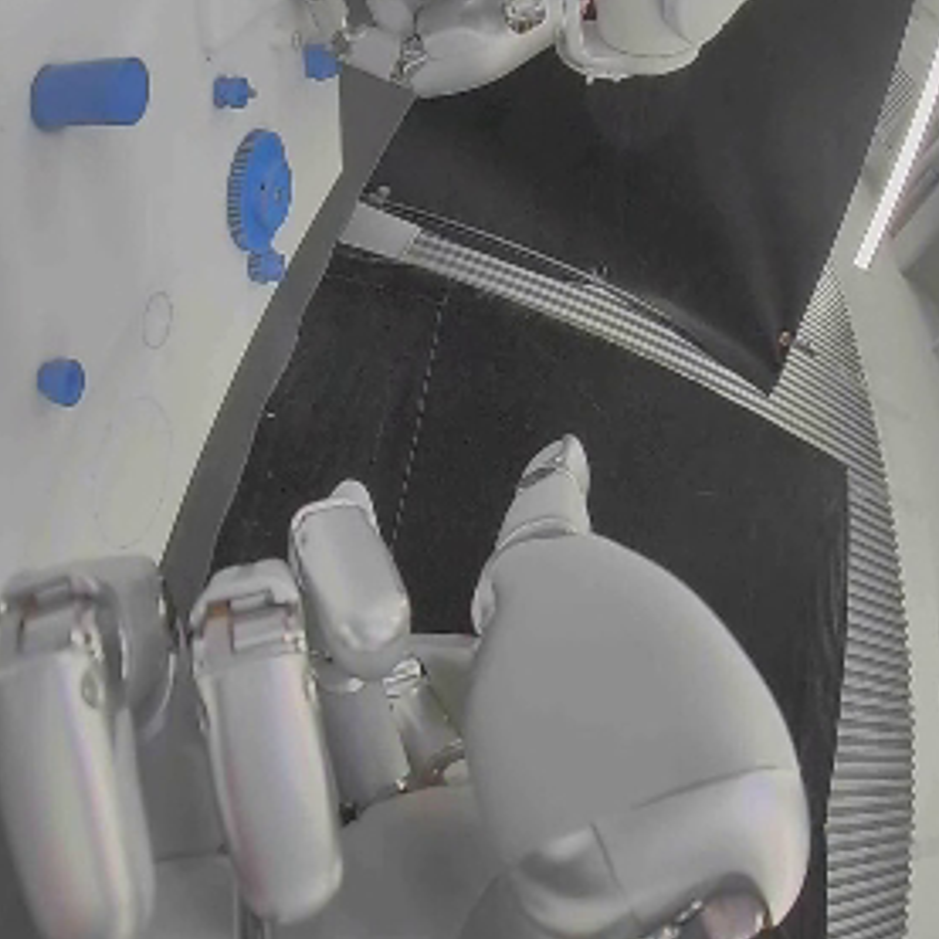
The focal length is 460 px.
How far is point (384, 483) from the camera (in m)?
0.840
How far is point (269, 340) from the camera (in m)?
0.339
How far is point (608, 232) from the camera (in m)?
0.996
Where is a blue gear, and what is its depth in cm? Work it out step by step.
Pixel: (259, 174)
Opposite edges: (259, 130), (259, 279)
Size in pixels = 279 - 130 = 149 px
Physical size ≈ 7.8 cm
Depth = focal length × physical size / size in pixels = 460 × 7.8 / 149 = 24.1 cm
